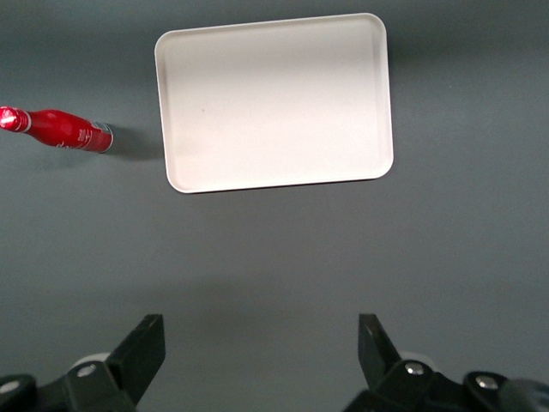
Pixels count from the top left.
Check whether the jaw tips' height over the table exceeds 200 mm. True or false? True
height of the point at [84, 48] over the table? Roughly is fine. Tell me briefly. Measured up from the table, the point at [84, 48] is at 0 mm.
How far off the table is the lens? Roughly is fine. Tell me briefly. The camera is 559 mm above the table.
